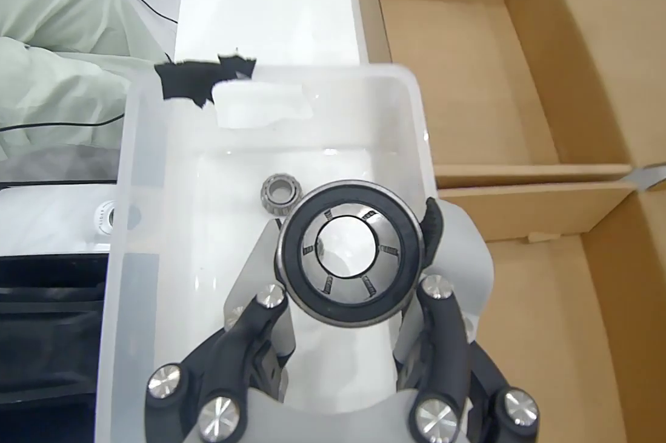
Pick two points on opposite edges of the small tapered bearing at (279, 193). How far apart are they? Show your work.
Real size ≈ 3.8 cm
Endpoints: (266, 210), (293, 177)
Apparent size = √((293 − 266)² + (210 − 177)²) = 43 px
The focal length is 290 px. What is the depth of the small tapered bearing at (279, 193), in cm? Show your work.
Depth = focal length × real size ÷ apparent size = 290 × 3.8 ÷ 43 = 25.6 cm
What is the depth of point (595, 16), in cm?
27.7
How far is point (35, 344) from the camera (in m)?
0.454
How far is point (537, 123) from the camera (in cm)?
31.7
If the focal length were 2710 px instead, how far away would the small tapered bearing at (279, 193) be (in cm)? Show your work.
Depth = focal length × real size ÷ apparent size = 2710 × 3.8 ÷ 43 = 239.5 cm
